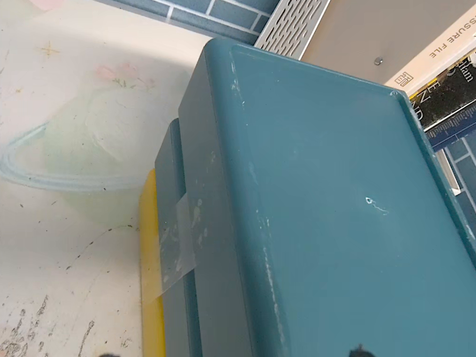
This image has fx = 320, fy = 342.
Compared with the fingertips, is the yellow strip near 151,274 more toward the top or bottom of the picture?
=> top
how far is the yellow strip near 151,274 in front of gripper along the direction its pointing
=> 0.159 m
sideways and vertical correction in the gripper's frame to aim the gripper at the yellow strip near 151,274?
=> left by 0.076 m / down by 0.118 m
